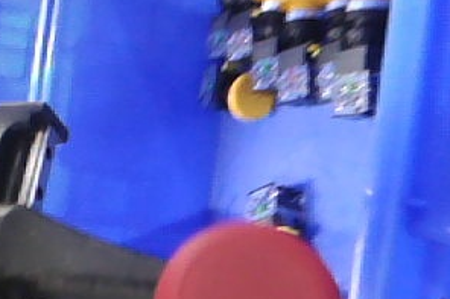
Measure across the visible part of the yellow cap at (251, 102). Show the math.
Actual size ≈ 3.7 cm
Opposite edges: (231, 86), (267, 115)
Apparent size = √((267 − 231)² + (115 − 86)²) = 46 px
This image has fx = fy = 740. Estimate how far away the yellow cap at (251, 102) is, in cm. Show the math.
Distance = focal length × actual size ÷ apparent size = 740 × 3.7 ÷ 46 = 59.5 cm
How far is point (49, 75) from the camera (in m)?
0.59
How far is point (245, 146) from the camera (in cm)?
62.4
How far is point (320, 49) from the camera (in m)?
0.53
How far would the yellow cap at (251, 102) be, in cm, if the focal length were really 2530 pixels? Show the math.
Distance = focal length × actual size ÷ apparent size = 2530 × 3.7 ÷ 46 = 203.5 cm
